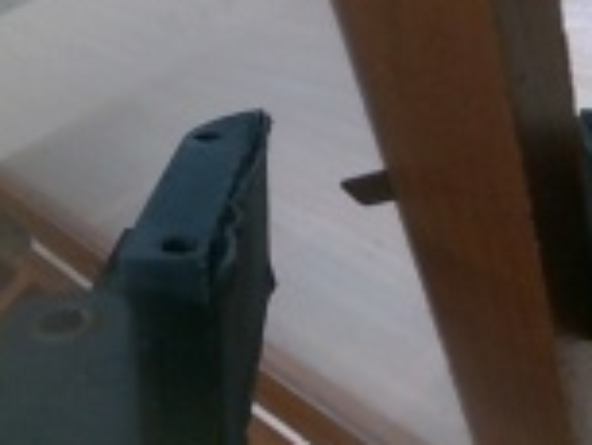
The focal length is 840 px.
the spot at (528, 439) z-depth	9 centimeters
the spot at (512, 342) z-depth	8 centimeters
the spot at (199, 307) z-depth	7 centimeters
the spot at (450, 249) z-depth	8 centimeters
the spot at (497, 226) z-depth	7 centimeters
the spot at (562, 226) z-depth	8 centimeters
